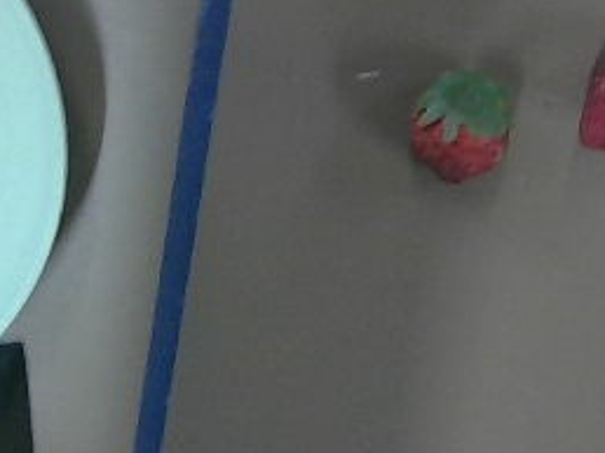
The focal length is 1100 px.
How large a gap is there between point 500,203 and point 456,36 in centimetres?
5.9

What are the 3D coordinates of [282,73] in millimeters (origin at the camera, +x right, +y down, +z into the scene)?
(-6, -48, 340)

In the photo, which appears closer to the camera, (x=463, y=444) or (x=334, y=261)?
(x=334, y=261)

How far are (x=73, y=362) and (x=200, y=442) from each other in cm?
5.4

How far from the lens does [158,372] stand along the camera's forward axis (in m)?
0.384

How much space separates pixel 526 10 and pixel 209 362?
6.26 inches

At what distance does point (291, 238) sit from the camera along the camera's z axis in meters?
0.365

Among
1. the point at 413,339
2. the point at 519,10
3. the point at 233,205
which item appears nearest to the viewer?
the point at 519,10

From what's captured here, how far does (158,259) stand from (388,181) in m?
0.080

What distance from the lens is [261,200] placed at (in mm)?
358

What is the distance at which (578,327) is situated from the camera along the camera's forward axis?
0.383 metres

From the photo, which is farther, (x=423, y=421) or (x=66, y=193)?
(x=423, y=421)

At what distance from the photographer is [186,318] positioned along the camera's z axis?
0.376 meters

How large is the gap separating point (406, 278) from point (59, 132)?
0.126 meters

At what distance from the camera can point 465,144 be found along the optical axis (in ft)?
1.051

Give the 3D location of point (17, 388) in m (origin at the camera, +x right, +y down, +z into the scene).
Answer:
(-0.036, 0.020, 0.140)

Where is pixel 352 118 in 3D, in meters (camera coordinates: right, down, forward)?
(0.016, -0.034, 0.347)

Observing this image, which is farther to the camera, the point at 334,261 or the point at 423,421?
the point at 423,421

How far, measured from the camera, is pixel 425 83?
344 mm

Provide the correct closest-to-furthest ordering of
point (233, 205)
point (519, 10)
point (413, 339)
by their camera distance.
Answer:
point (519, 10), point (233, 205), point (413, 339)

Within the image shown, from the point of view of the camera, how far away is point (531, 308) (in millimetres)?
379

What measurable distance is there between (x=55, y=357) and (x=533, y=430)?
16.9 cm

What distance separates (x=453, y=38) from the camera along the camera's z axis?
337 mm
